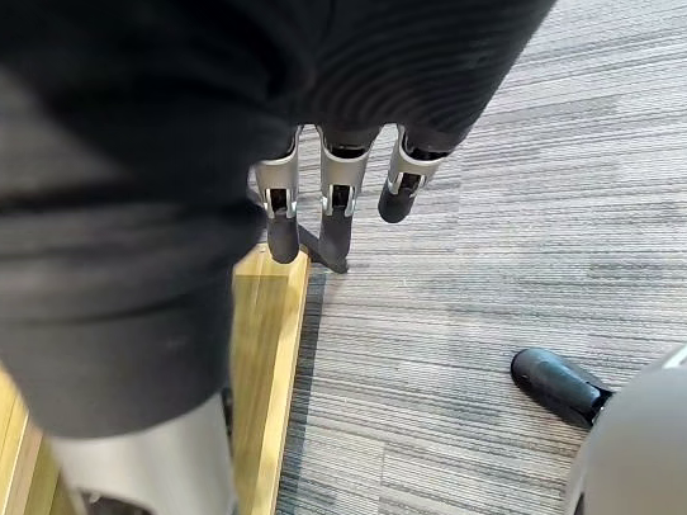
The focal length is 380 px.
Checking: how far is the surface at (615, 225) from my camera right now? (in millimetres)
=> It's roughly 531 millimetres from the lens.
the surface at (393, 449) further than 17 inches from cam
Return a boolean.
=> true
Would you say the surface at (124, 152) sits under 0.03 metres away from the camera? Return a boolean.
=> false
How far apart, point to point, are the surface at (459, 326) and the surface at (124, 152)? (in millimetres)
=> Roughly 583 millimetres.
